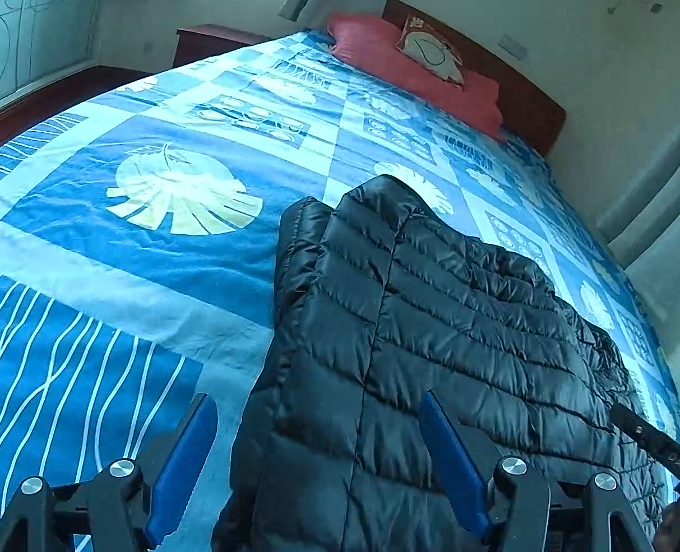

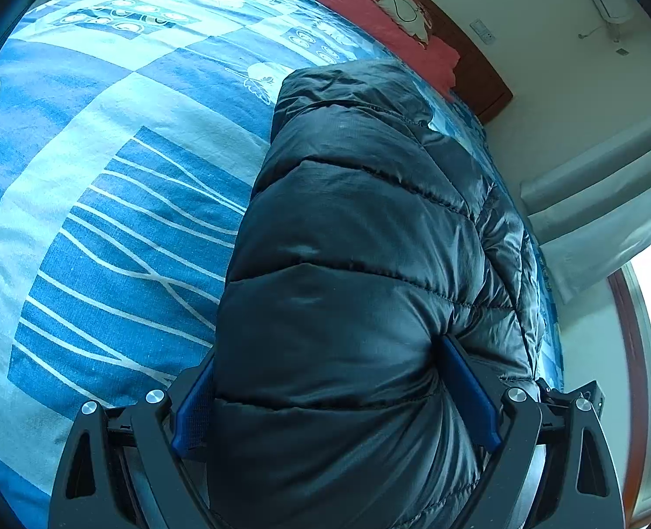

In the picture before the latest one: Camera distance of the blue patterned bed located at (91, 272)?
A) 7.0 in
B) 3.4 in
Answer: A
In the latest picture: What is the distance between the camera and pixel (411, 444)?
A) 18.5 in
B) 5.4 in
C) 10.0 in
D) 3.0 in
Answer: D
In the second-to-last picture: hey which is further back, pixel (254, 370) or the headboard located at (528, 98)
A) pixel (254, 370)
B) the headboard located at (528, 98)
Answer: B
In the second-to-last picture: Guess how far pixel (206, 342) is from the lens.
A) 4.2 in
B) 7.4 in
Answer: B
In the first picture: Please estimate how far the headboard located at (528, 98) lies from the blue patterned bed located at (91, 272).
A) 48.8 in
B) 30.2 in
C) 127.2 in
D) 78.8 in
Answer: D
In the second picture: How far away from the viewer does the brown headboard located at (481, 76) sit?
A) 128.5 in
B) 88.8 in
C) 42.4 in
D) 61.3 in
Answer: C
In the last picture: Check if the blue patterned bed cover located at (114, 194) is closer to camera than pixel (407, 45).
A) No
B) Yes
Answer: B
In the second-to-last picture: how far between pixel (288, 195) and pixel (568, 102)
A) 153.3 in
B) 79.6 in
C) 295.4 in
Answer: B
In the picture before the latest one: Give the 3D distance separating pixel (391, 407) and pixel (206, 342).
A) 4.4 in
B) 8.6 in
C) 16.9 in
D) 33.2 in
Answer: A
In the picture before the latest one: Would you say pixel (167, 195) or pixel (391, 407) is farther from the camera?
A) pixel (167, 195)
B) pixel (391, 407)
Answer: A
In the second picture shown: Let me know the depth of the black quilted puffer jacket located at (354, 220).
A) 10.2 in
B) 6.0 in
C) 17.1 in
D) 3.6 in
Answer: D
